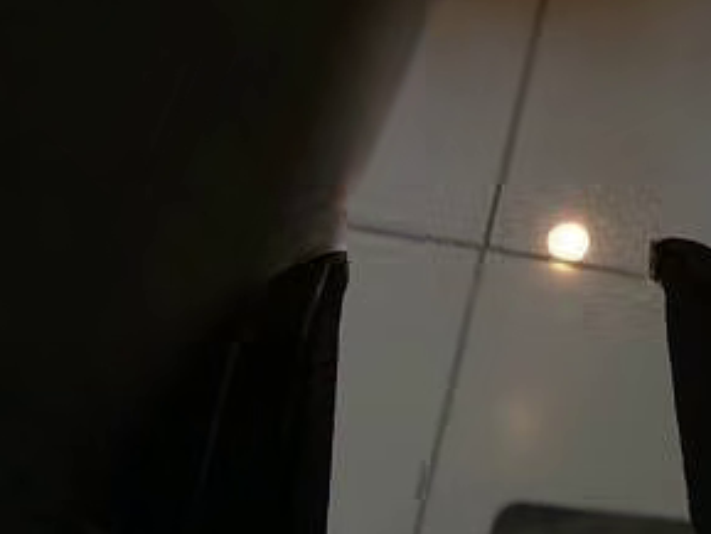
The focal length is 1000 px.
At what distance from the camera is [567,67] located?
58.6 centimetres

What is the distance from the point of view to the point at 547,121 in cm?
60.4

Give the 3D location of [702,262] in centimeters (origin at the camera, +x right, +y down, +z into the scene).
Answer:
(3.6, -0.1, 10.0)

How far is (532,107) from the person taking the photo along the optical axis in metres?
0.60

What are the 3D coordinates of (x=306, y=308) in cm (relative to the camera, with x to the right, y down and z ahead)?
(-0.4, 0.4, 9.2)

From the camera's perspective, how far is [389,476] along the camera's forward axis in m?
0.72

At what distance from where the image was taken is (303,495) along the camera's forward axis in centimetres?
8.3

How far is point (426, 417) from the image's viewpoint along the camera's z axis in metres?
0.70

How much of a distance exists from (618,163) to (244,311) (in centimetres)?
55.6

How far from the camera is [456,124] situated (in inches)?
23.98

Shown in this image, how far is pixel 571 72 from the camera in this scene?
588 mm

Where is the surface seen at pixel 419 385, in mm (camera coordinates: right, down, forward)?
(45, 78, 690)

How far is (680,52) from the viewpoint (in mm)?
578

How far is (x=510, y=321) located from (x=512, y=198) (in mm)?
88
